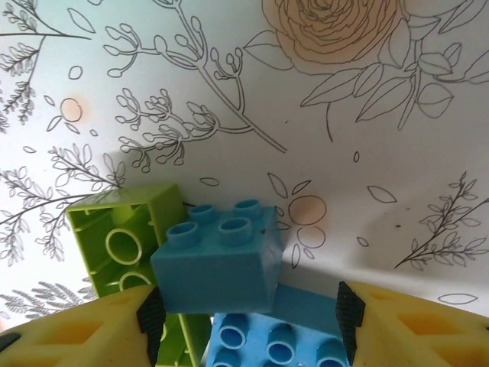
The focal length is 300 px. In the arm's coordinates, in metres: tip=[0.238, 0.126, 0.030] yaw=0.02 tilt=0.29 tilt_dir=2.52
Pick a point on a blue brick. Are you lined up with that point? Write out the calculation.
Blue brick: at (218, 263)
Where the gripper would land: (250, 297)
Error right in the image ≈ -0.007 m
Error up in the image ≈ 0.017 m
Image right, in the arm's axes = (cos(yaw), sin(yaw)) = (cos(0.02), sin(0.02)) = (1.000, 0.020)
Image up, in the arm's axes = (-sin(yaw), cos(yaw)) = (-0.020, 1.000)
Move = error right · image right + error up · image up = -0.007 · (1.000, 0.020) + 0.017 · (-0.020, 1.000) = (-0.007, 0.017) m
New position = tip + move = (0.238, 0.126) + (-0.007, 0.017) = (0.231, 0.143) m
Length of the move = √((-0.007)² + 0.017²) = 0.018 m
Lined up (within 0.02 m)? 0.018 < 0.02, so yes
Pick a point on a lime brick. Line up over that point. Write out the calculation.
Lime brick: at (122, 237)
Where the gripper would land: (250, 297)
Error right in the image ≈ -0.045 m
Error up in the image ≈ 0.015 m
Image right, in the arm's axes = (cos(yaw), sin(yaw)) = (cos(0.02), sin(0.02)) = (1.000, 0.020)
Image up, in the arm's axes = (-sin(yaw), cos(yaw)) = (-0.020, 1.000)
Move = error right · image right + error up · image up = -0.045 · (1.000, 0.020) + 0.015 · (-0.020, 1.000) = (-0.045, 0.014) m
New position = tip + move = (0.238, 0.126) + (-0.045, 0.014) = (0.193, 0.140) m
Length of the move = √((-0.045)² + 0.014²) = 0.047 m
Lined up before the move (within 0.02 m)? 0.047 ≥ 0.02, so no
